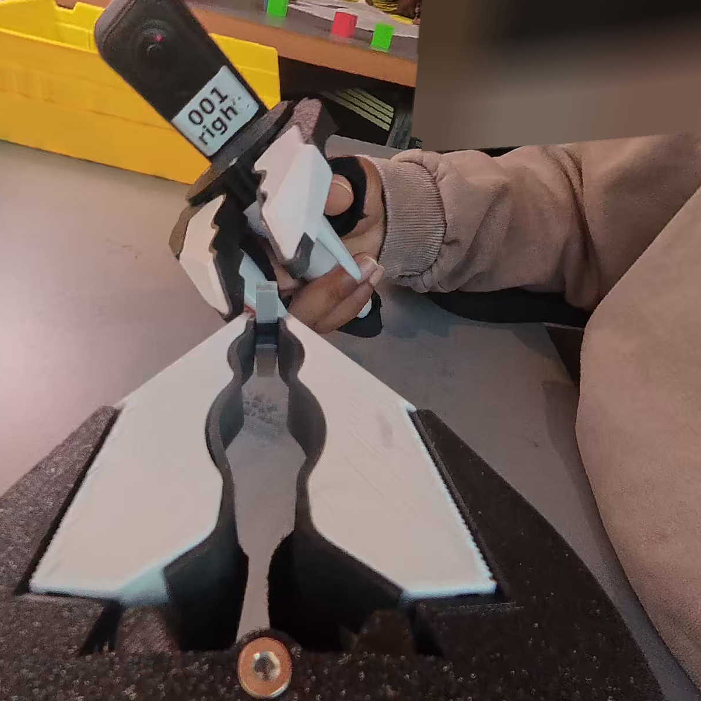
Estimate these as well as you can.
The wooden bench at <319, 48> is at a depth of 63.7 cm.
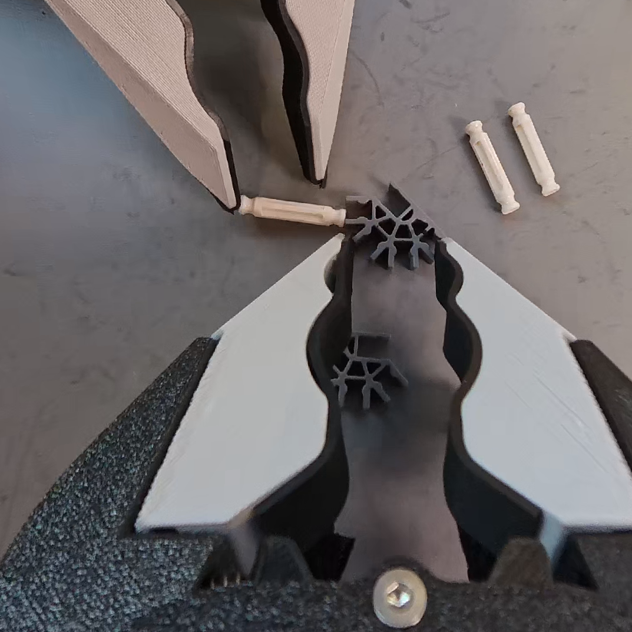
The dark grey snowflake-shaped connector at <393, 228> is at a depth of 15.3 cm.
